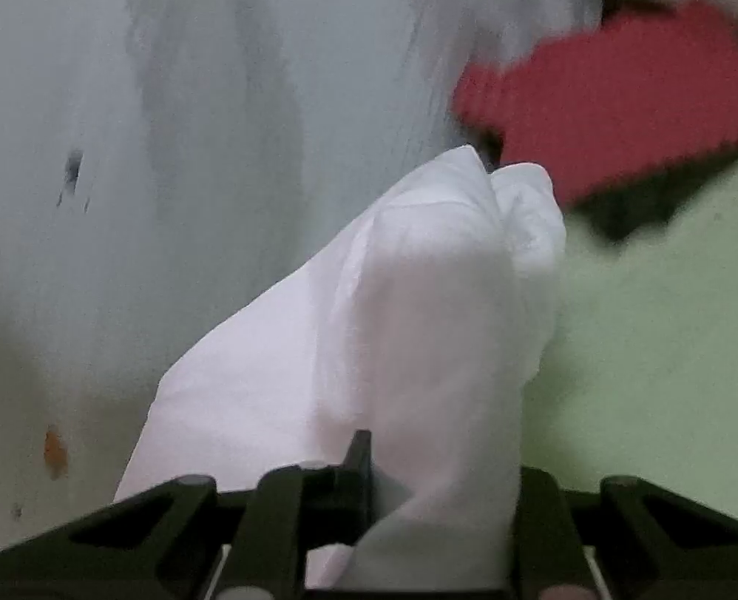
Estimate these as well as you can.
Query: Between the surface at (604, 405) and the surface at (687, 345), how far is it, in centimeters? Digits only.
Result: 6.8
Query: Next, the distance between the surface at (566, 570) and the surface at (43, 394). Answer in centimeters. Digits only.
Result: 58.5
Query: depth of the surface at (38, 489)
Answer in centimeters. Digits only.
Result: 55.5
